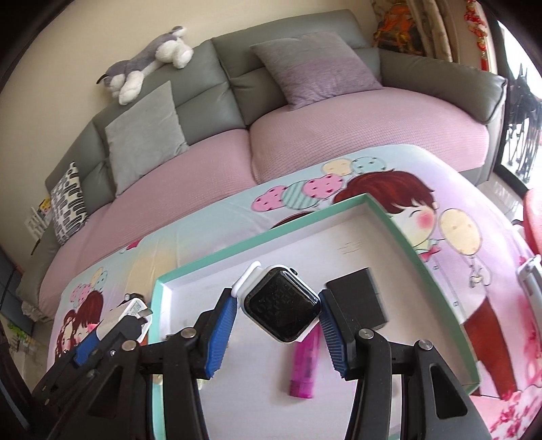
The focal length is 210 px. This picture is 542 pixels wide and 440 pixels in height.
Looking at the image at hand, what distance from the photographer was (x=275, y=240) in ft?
0.803

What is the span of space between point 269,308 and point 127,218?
62.3 cm

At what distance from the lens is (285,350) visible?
0.571ft

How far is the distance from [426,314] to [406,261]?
58 mm

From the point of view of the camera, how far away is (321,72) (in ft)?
1.890

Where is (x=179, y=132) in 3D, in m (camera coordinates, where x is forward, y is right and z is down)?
(0.707, -0.389, -0.434)

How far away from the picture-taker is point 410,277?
172 millimetres

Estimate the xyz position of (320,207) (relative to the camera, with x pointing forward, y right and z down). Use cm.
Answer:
(27.1, 6.1, -4.2)

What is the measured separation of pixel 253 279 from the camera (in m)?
0.109

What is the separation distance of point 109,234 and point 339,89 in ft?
3.132

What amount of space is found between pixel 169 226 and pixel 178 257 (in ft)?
0.378

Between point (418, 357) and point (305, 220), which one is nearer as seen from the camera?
point (418, 357)

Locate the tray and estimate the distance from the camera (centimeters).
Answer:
[271,233], 23.9 centimeters

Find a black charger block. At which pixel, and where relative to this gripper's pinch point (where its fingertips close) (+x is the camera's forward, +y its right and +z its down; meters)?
(358, 299), offset (0.025, 0.067, 0.012)

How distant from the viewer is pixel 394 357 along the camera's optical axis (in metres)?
0.064

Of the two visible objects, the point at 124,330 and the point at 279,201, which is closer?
the point at 124,330

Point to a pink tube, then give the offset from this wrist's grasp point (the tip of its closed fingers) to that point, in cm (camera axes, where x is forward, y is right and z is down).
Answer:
[305, 365], offset (2.2, 2.4, 7.0)

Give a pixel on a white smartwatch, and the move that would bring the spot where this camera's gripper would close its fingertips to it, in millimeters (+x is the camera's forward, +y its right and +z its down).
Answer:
(280,303), offset (-24, 2, -3)

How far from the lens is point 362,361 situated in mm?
64

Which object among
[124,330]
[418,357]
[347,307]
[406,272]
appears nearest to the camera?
[418,357]

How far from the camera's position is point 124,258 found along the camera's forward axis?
0.377m
